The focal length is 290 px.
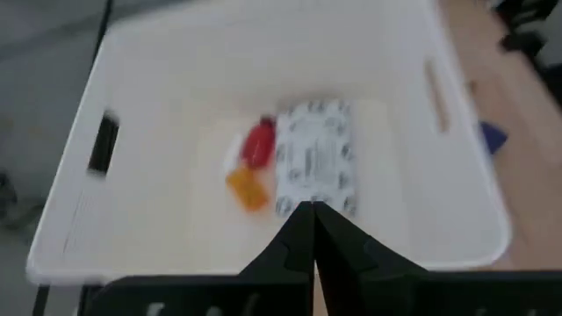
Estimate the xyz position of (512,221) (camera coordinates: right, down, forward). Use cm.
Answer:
(28.6, 7.6, 35.1)

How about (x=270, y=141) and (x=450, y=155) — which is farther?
(x=270, y=141)

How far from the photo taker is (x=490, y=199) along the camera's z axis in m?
0.18

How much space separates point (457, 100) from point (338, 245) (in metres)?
0.21

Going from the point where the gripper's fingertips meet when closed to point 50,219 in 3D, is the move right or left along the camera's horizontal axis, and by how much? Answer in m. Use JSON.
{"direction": "left", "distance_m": 0.211}

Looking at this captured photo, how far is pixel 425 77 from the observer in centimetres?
28.7

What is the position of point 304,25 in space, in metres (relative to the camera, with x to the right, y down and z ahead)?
(0.025, -0.162, 0.341)

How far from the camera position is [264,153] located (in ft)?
1.42

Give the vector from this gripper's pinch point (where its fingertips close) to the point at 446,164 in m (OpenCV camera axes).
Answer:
(0.135, -0.016, 0.141)

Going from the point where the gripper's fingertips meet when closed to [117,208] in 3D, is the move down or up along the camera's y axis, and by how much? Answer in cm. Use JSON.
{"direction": "down", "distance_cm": 3.3}

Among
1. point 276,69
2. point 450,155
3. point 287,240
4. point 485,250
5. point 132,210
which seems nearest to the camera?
point 287,240

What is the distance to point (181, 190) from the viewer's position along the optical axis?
0.42m

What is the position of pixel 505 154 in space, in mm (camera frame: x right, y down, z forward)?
(302, -8, 383)

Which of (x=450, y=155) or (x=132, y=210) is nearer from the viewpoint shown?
(x=450, y=155)

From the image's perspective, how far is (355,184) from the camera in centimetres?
39.6

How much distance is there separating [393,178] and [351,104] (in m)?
0.14

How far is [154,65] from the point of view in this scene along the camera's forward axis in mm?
376

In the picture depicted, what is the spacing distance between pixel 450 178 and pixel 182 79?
1.185 feet

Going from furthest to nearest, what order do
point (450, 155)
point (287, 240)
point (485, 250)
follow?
1. point (450, 155)
2. point (485, 250)
3. point (287, 240)

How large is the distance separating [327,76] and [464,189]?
25.6cm

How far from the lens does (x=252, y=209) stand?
416 mm

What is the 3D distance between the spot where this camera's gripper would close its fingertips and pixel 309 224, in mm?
27

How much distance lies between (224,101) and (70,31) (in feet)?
8.84

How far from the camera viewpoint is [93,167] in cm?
28.8

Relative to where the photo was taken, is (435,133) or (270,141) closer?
(435,133)

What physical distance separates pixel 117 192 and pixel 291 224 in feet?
0.97

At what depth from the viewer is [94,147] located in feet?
0.96
